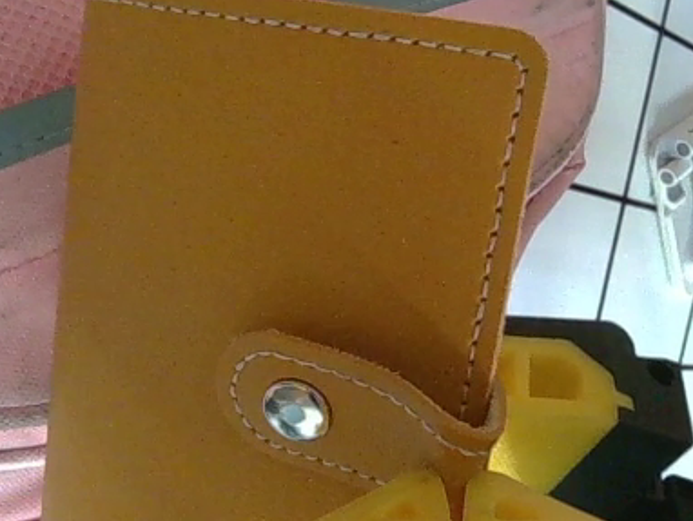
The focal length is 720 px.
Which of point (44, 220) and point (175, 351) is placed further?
point (44, 220)

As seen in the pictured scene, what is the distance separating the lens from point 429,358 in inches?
3.62

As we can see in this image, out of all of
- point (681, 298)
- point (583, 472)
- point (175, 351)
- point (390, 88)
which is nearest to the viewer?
point (390, 88)

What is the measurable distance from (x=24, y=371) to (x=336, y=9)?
96 millimetres

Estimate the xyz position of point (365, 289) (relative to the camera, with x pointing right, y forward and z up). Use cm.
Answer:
(0.3, 9.4, -0.4)

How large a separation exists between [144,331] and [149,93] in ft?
0.114

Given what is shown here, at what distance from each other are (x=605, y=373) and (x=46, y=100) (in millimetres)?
115

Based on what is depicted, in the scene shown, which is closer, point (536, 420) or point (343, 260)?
point (343, 260)

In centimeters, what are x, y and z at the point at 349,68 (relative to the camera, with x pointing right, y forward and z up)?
(0.0, 8.9, 2.4)

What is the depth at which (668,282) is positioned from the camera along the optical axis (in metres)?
0.441

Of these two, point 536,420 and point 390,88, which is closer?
point 390,88

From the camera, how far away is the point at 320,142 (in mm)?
93

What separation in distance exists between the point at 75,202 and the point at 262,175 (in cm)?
3.4

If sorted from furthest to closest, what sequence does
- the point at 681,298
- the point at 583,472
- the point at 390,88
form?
the point at 681,298 > the point at 583,472 > the point at 390,88

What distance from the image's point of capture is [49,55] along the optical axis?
136 millimetres

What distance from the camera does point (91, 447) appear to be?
0.397 ft

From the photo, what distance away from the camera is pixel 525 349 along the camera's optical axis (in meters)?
0.136

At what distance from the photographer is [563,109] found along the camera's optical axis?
0.191 meters

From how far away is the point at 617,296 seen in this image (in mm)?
415

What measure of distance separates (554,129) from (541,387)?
8.1 cm

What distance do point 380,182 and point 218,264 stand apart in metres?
0.028

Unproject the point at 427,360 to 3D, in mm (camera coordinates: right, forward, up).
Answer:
(11, 92, -13)

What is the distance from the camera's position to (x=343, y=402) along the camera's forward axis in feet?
0.305
